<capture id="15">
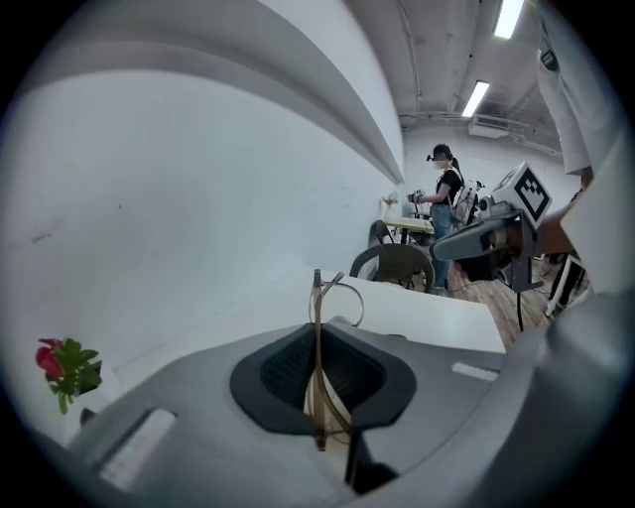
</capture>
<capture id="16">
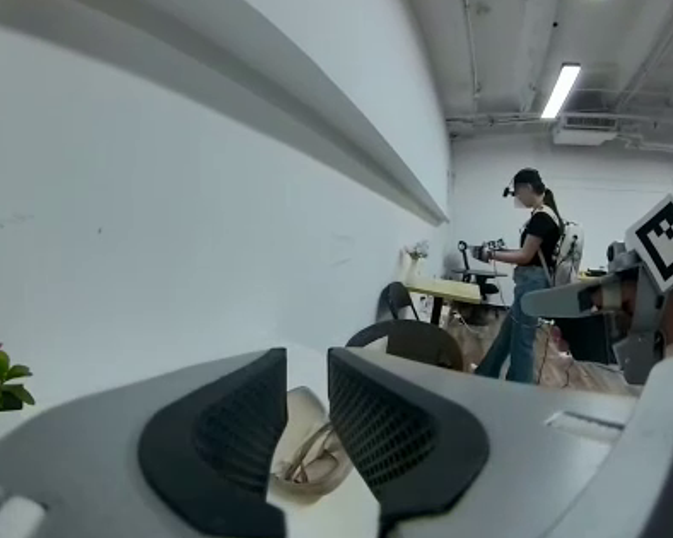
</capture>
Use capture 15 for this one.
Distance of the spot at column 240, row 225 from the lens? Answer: 35.4 centimeters
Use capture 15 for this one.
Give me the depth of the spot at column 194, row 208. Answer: 25.6 centimeters
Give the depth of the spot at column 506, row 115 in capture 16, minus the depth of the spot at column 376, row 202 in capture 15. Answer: 177.9 centimeters
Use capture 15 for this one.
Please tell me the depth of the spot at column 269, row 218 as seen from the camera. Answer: 42.6 centimeters
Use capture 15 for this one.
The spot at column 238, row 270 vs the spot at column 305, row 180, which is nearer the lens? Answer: the spot at column 238, row 270
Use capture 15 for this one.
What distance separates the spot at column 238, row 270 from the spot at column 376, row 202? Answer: 150.8 centimeters
